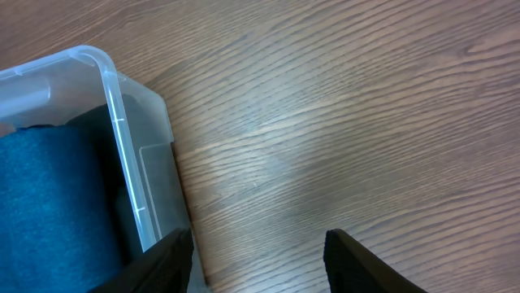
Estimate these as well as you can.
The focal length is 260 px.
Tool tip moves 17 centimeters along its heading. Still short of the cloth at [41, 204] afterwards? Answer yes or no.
no
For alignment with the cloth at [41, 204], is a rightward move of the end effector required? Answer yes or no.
no
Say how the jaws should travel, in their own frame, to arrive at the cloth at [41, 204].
left: 19.4 centimeters, down: 7.4 centimeters, forward: 11.7 centimeters
